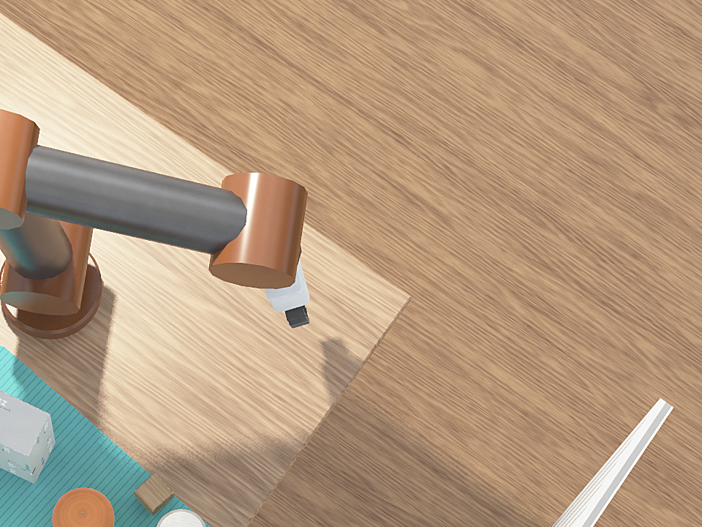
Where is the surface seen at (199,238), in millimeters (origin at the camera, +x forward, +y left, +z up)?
(3022, 179, 29)

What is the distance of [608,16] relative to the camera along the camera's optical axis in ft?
14.364

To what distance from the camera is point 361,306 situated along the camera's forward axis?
3454 millimetres

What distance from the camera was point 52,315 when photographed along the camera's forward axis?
3326mm

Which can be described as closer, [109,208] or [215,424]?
[109,208]

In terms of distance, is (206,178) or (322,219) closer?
(206,178)

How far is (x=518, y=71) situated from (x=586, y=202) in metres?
0.255

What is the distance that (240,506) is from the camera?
3.368 m

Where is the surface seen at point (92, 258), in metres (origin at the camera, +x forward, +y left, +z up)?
(3.411, 0.345, 0.007)

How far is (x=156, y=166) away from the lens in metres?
3.487

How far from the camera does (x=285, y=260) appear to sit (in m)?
3.040

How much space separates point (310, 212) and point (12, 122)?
4.495ft

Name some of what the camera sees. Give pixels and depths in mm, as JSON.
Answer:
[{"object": "cube", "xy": [153, 494], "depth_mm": 3326}]

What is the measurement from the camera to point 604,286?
4.246m

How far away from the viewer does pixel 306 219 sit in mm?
4240

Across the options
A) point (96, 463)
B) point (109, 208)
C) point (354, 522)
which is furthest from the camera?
point (354, 522)

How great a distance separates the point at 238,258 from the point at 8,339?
1.682 ft

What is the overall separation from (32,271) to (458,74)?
1317 millimetres
